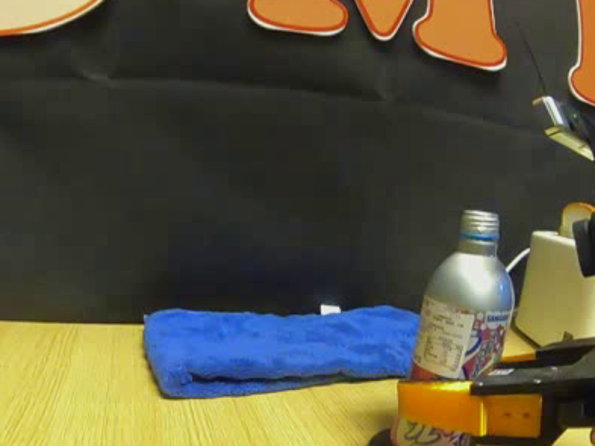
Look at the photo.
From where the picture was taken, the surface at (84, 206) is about 50 cm away.
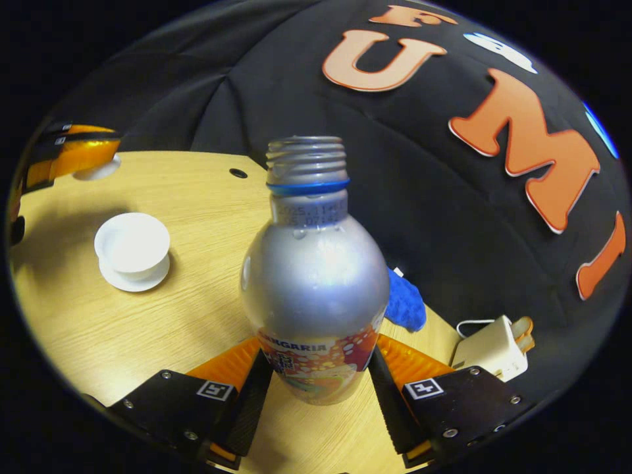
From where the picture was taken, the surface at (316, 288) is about 6 cm away.
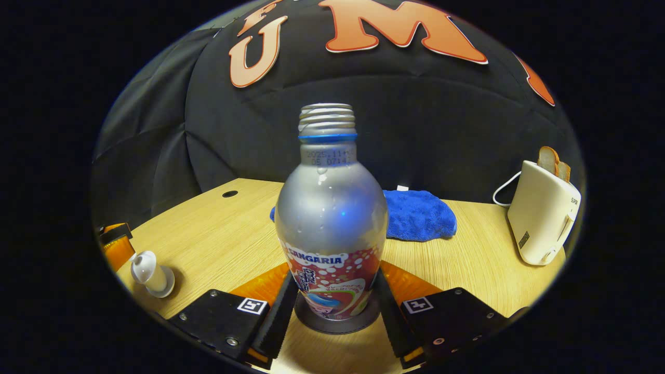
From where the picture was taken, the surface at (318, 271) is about 8 cm away.
